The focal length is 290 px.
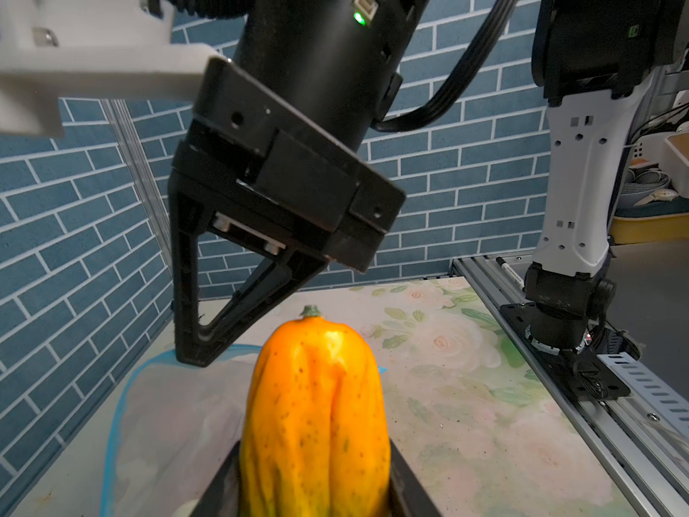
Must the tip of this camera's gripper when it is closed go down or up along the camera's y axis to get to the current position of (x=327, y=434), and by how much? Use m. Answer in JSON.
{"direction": "up", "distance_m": 0.019}

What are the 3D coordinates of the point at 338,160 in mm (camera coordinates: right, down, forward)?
(-3, -26, 86)

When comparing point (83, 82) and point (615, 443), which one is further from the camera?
point (615, 443)

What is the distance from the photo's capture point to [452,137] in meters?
0.667

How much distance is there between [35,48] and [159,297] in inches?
28.81

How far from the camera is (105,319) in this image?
1.674 feet

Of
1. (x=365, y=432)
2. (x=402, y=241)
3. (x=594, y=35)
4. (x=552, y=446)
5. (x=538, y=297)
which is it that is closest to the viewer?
(x=365, y=432)

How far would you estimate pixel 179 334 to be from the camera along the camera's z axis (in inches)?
4.63

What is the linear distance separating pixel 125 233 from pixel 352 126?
696 mm

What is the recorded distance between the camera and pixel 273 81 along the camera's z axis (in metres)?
0.088

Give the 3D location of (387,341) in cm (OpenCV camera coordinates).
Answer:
(7.4, 14.4, 52.7)

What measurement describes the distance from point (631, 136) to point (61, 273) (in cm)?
75.9

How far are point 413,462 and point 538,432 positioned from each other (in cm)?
15.8

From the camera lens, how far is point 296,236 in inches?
4.11

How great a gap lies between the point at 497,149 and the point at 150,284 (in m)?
0.839

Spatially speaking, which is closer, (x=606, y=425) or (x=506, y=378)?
(x=606, y=425)

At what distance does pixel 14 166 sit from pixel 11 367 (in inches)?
11.04

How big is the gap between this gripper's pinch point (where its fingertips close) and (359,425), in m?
0.033

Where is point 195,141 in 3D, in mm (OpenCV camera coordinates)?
(-46, -33, 86)

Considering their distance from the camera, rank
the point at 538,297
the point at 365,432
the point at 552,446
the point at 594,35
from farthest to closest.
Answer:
the point at 538,297 → the point at 552,446 → the point at 594,35 → the point at 365,432

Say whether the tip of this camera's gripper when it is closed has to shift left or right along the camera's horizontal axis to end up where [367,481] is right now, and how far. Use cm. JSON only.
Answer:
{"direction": "right", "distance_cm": 1.7}

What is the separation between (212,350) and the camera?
0.415ft

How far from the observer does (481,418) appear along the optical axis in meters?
0.387

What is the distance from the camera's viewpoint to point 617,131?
0.299m

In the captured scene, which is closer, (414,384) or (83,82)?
(83,82)

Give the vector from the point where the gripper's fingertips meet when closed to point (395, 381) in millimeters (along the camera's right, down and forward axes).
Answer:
(87, 122, 358)

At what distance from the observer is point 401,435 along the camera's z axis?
37.1 cm
